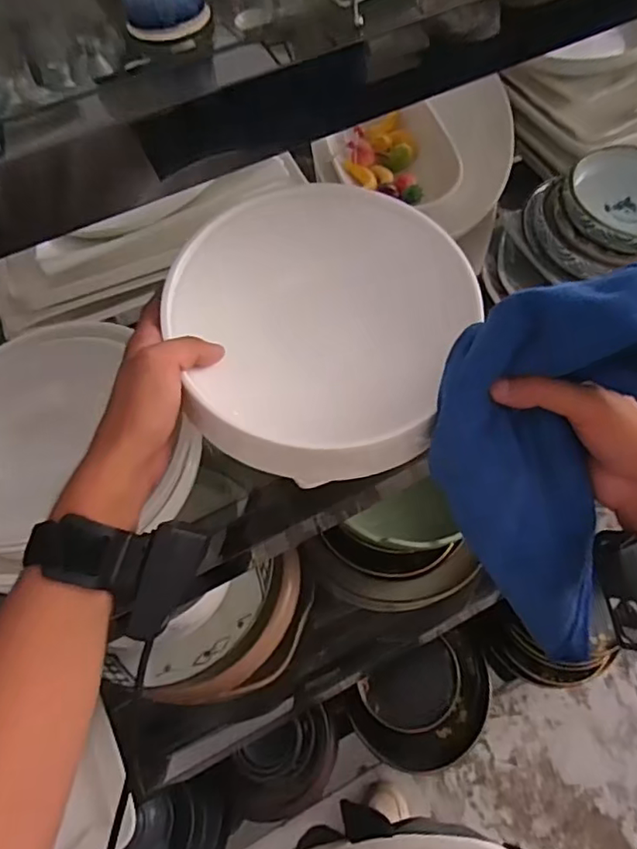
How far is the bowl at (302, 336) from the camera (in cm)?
40.3
